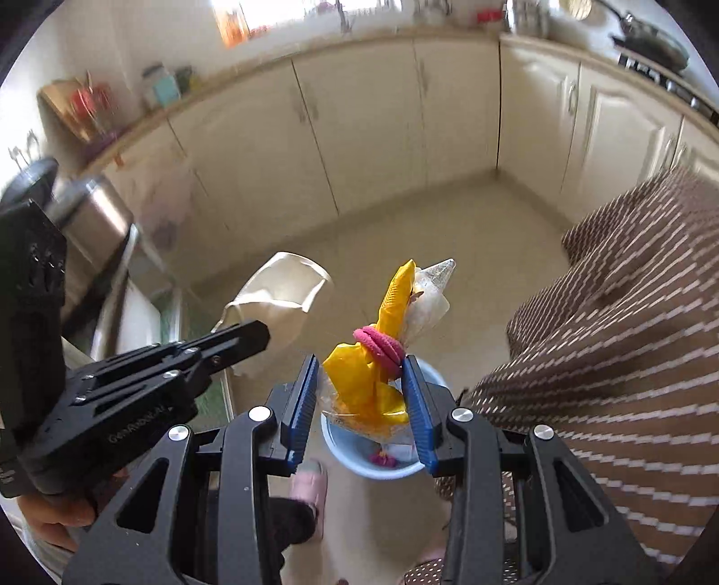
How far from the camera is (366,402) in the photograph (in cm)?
10.7

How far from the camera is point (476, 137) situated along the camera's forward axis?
1.04 m

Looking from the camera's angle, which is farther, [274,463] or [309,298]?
[309,298]

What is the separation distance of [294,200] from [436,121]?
25.81 inches

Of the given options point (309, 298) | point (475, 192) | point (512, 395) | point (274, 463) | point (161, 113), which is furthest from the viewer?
point (475, 192)

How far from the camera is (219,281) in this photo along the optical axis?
1.12 metres

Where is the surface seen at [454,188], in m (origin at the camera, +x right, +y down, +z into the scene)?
(0.473, -0.509, 1.226)

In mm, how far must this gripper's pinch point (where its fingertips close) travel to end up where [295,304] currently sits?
70

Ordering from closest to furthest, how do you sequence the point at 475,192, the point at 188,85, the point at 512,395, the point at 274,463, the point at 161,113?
the point at 274,463 < the point at 512,395 < the point at 161,113 < the point at 188,85 < the point at 475,192

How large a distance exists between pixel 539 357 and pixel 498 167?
1366 mm

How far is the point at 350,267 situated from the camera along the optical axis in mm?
1062

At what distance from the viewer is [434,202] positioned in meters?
1.21

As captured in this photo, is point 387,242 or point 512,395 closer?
point 512,395

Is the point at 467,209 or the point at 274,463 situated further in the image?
the point at 467,209

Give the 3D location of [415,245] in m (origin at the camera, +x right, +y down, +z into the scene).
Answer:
(0.229, -0.190, 1.069)

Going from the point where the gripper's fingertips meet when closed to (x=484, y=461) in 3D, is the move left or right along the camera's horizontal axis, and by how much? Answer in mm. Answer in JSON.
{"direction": "right", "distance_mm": 31}

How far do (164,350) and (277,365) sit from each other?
2.533 ft

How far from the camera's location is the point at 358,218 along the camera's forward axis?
117.4cm

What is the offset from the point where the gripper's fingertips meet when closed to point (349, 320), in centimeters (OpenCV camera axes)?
(-2.6, 5.4, 79.2)

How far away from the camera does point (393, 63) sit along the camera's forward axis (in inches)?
27.67

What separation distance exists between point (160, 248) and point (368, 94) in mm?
871

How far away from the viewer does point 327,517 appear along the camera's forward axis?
55.0 centimetres

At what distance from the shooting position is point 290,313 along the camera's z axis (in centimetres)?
16.3

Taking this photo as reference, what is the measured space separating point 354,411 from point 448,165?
1.25 metres

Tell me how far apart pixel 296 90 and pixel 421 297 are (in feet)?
2.89

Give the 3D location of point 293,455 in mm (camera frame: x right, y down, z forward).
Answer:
(-18, 45, 66)

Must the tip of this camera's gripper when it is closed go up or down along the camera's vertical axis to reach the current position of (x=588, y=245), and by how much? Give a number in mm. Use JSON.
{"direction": "up", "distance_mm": 110}
